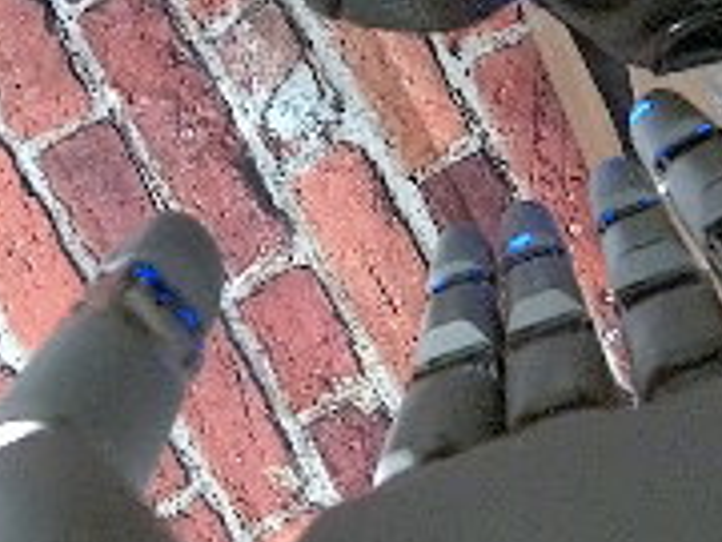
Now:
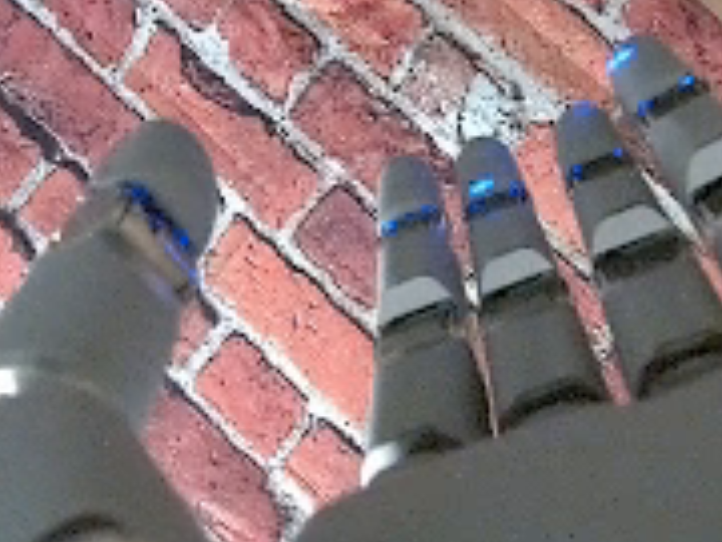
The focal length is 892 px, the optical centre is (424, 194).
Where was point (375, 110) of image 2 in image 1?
[178, 54]
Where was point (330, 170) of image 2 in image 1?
[105, 100]
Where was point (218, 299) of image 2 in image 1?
out of view
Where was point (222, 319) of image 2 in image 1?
out of view
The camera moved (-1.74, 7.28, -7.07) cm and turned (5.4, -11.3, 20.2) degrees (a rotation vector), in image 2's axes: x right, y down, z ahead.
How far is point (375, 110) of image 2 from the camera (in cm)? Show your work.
In image 1: (178, 54)
Lens distortion: small, but non-square pixels can throw off triangulation
Depth by eye: about 69.2 cm
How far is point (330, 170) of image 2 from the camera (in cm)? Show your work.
In image 1: (105, 100)
Lens distortion: small, but non-square pixels can throw off triangulation
Depth by eye: about 69.6 cm
